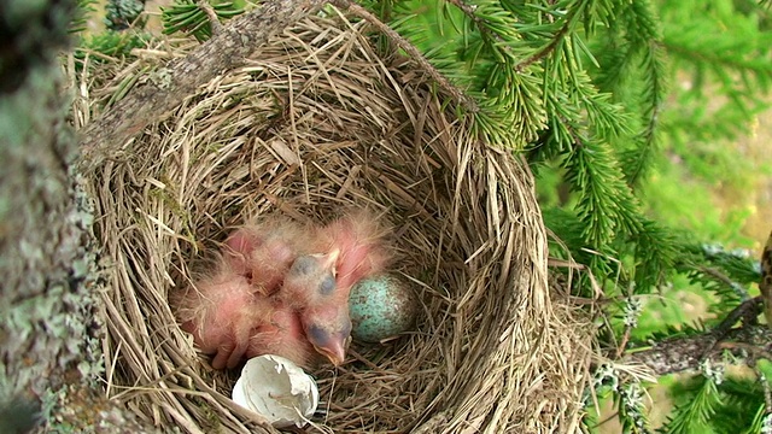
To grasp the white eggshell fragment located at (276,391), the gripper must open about 21mm.
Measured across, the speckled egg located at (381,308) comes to 24mm.
